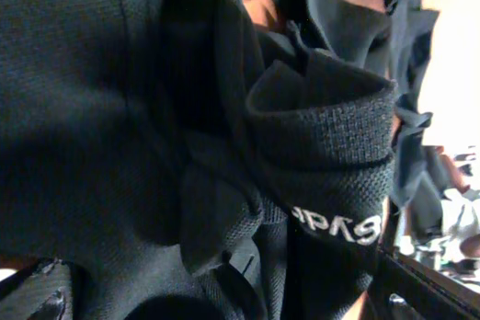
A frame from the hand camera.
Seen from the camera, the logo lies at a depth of 3 in.
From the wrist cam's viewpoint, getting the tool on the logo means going up.
